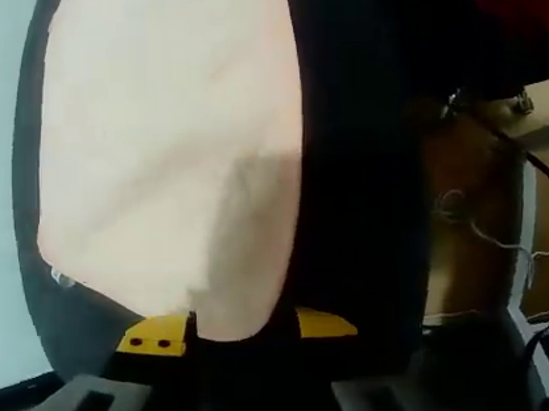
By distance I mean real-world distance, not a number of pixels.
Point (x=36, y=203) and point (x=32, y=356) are 18 in apart.
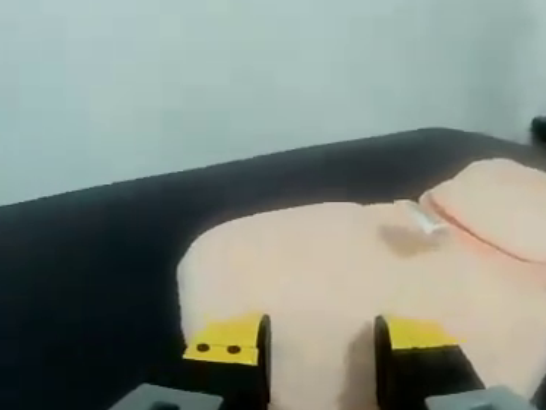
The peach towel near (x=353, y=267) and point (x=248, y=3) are 17 in apart.
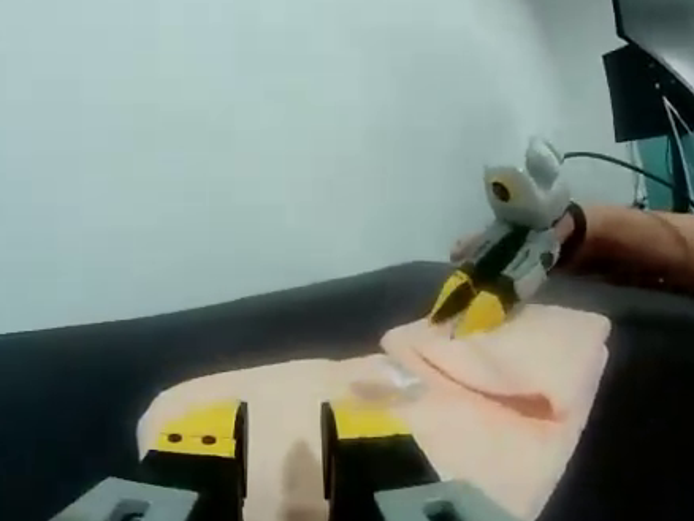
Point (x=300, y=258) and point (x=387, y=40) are 20 in apart.
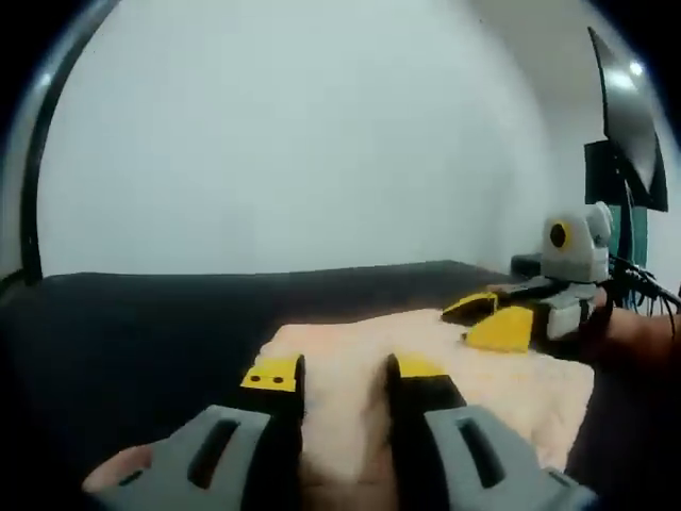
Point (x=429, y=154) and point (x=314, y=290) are 19 in apart.
